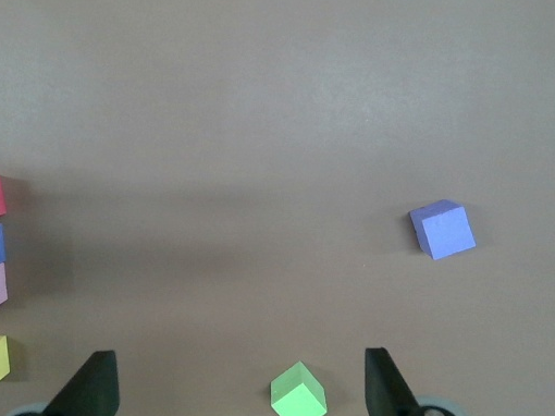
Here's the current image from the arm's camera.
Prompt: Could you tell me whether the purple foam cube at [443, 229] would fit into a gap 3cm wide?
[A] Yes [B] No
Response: B

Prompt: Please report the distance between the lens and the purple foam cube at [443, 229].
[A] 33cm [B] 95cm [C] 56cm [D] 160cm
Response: C

